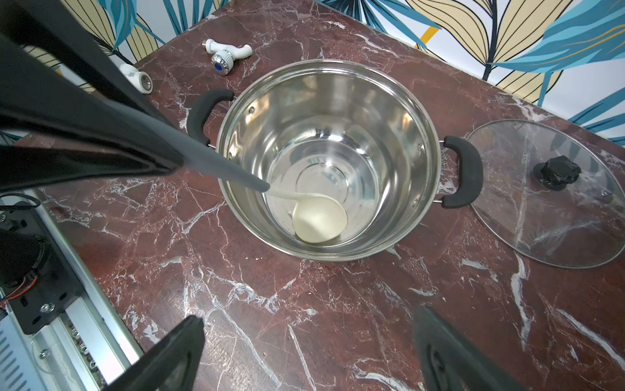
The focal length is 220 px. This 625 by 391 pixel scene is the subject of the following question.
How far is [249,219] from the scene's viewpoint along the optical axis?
23.9 centimetres

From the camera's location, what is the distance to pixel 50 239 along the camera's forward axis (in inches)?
13.01

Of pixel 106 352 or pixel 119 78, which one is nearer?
pixel 119 78

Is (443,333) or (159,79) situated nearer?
(443,333)

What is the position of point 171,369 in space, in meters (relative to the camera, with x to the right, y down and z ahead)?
(-0.046, 0.056, 0.074)

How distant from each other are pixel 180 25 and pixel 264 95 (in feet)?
1.574

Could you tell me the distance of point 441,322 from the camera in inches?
3.13

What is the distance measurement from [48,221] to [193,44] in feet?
1.411

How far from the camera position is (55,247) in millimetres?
326

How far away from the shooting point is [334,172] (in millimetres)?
374

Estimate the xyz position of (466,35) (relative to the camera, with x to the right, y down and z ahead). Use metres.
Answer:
(0.327, -0.299, 0.447)

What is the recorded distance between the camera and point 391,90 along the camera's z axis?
0.975ft

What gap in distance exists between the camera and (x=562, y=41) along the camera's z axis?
1.217 ft

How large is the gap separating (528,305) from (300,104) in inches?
16.13

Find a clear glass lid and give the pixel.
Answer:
(548, 203)

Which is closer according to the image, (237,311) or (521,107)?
(237,311)

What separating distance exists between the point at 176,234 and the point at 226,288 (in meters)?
0.115

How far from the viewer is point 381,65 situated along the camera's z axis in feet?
1.562
